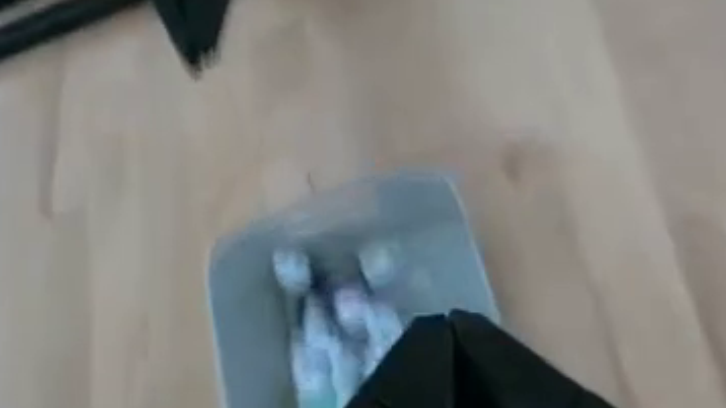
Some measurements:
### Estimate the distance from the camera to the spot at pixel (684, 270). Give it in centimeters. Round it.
~34 cm

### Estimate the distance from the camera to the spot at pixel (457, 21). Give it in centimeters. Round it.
~43 cm

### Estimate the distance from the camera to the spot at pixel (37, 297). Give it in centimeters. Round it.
~48 cm

